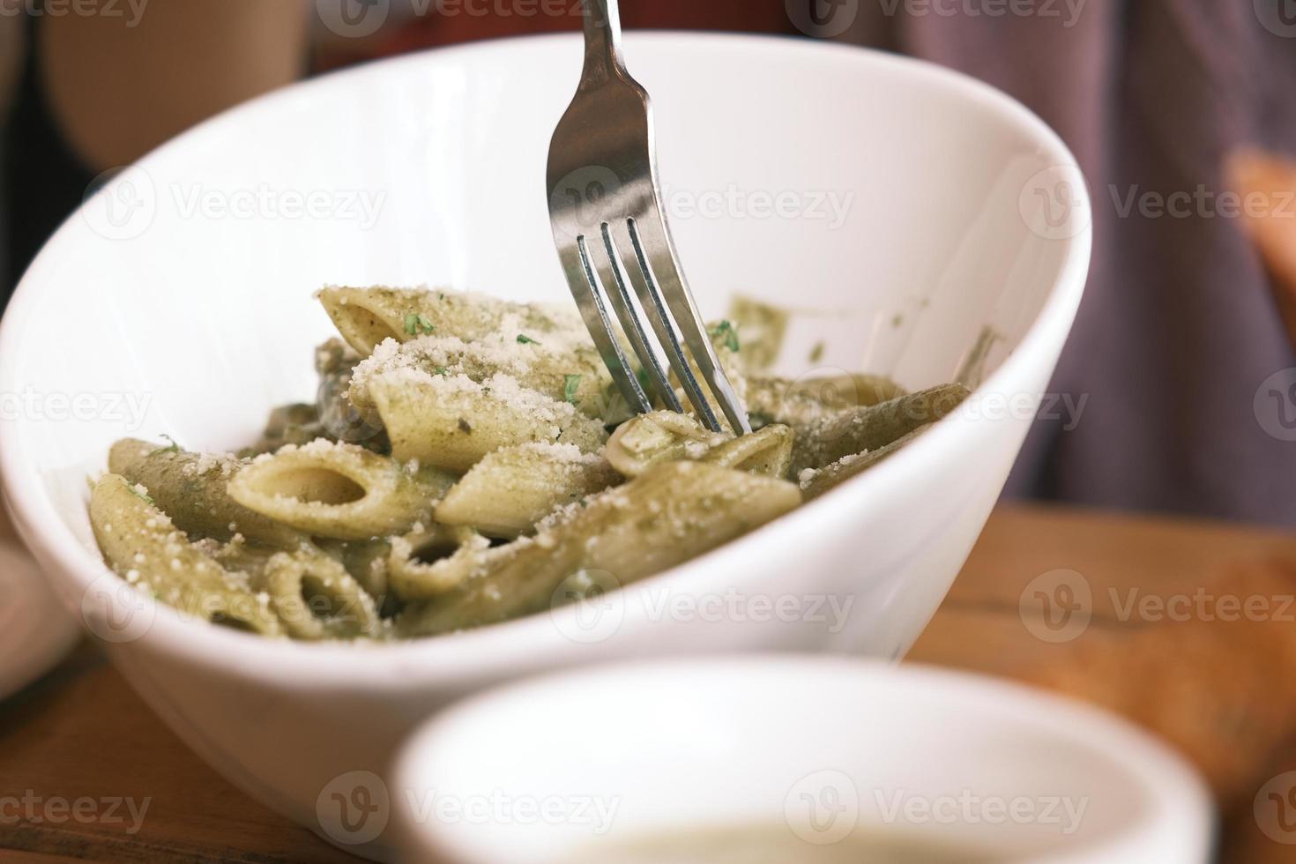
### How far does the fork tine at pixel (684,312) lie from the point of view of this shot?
30.0 centimetres

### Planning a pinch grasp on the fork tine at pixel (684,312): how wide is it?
0.4 centimetres

